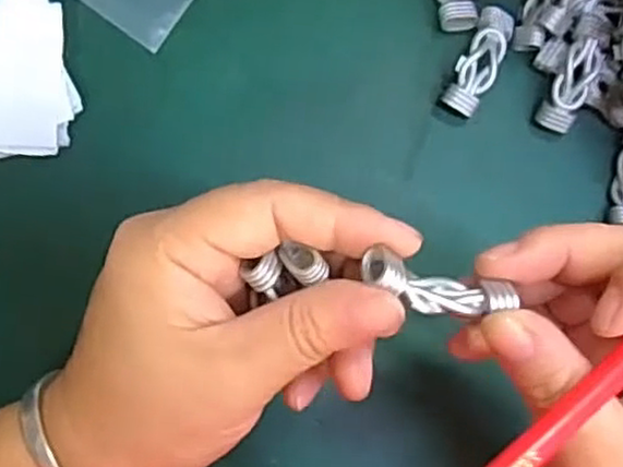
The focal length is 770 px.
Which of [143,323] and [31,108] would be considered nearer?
[143,323]

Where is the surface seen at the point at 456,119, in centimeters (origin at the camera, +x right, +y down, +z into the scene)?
(6.0, -4.7, 32.4)

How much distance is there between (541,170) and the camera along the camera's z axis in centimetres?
33.0

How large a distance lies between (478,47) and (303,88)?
2.87 inches

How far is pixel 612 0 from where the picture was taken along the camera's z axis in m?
0.32

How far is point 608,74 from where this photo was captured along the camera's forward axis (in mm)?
320

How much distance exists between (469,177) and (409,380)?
0.292 feet

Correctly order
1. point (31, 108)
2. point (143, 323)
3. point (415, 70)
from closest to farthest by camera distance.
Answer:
point (143, 323) → point (31, 108) → point (415, 70)

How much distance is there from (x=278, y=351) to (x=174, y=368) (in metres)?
0.03

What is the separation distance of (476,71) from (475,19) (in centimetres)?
2.1

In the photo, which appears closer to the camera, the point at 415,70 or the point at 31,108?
the point at 31,108

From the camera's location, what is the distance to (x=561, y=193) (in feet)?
1.08

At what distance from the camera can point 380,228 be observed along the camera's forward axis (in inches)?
8.26

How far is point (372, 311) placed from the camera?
0.660 ft

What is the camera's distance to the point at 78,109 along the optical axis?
11.77 inches

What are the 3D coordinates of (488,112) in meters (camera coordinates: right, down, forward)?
(0.074, -0.050, 0.327)

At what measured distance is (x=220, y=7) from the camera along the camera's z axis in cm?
31.6

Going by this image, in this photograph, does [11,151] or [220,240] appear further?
[11,151]

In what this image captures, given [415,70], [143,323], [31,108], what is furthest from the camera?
[415,70]

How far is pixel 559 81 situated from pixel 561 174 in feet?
0.13

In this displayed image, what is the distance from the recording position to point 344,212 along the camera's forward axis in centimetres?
20.9

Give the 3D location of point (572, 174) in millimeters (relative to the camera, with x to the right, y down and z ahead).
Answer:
(111, -25, 331)
